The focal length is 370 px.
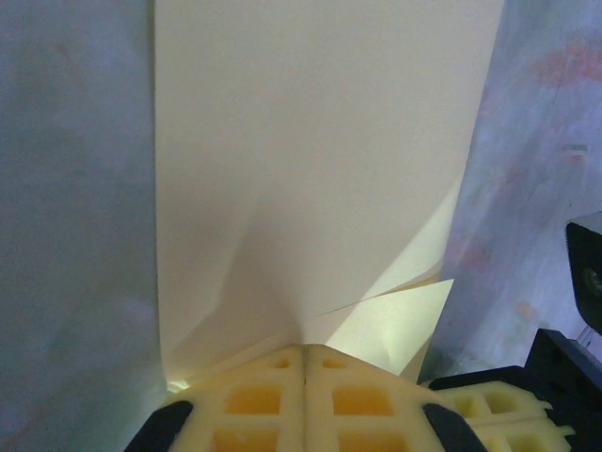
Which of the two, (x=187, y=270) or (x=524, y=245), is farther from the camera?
(x=524, y=245)

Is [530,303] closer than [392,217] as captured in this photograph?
No

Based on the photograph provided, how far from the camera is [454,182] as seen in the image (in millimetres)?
125

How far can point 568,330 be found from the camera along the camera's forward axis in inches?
15.88

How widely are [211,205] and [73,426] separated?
43 mm

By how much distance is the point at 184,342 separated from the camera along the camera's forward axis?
0.070 m

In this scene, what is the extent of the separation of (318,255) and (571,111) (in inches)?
7.35

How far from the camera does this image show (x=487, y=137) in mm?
134

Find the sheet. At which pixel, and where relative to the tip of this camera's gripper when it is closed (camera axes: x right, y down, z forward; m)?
(320, 188), offset (0.003, -0.038, -0.012)

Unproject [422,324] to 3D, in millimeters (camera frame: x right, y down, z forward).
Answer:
(46, 37, 138)

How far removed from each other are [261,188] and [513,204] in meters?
0.146

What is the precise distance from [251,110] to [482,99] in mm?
93

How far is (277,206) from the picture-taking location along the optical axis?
0.249ft

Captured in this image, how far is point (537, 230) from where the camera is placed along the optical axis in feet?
0.691

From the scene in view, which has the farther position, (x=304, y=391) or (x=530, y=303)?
(x=530, y=303)

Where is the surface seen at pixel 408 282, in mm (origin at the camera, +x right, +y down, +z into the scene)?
(36, 19, 122)

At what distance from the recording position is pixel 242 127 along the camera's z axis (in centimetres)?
6.6

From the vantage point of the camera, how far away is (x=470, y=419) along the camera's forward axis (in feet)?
0.413
